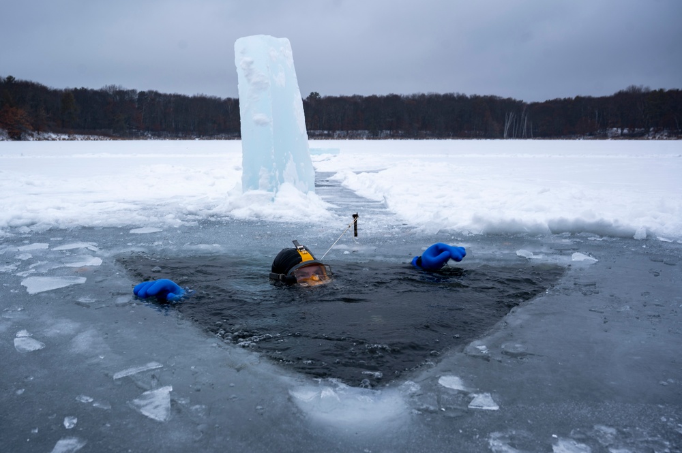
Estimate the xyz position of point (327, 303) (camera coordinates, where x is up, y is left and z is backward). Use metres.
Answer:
(-0.65, 0.12, -4.27)

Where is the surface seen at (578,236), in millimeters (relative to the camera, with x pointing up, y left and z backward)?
(-133, -3302, -6996)

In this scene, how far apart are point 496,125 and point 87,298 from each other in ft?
262

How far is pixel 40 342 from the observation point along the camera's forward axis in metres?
3.47

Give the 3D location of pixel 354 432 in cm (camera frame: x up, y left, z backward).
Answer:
(-100, -6, -245)

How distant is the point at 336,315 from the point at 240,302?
2.86ft

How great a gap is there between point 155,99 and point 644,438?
8365cm

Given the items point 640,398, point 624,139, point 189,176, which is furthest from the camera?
point 624,139

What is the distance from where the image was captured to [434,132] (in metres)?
76.6

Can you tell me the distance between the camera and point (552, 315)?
158 inches

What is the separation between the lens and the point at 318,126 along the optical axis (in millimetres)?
79188

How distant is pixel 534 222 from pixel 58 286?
601 centimetres

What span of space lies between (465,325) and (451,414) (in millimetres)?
1268

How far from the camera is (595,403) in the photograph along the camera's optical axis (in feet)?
8.75

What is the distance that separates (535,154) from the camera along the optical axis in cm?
2956

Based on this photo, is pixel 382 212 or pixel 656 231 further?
pixel 382 212

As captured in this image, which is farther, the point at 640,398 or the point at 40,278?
the point at 40,278

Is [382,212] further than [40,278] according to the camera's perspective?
Yes

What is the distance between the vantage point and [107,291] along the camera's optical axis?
15.0 ft

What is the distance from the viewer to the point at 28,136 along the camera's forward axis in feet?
178

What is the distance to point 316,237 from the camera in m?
6.90

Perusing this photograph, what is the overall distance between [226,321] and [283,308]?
481mm

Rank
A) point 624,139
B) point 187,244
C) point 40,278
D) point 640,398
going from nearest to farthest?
point 640,398
point 40,278
point 187,244
point 624,139
